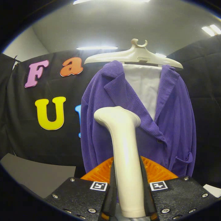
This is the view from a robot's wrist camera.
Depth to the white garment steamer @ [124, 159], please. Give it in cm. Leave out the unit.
10.8
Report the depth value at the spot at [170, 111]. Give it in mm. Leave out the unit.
259
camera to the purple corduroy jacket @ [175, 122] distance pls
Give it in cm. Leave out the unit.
25.4
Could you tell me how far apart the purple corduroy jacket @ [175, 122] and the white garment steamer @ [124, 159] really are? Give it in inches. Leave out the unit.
9.1
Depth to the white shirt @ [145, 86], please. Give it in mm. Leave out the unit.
278
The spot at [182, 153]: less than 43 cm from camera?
yes
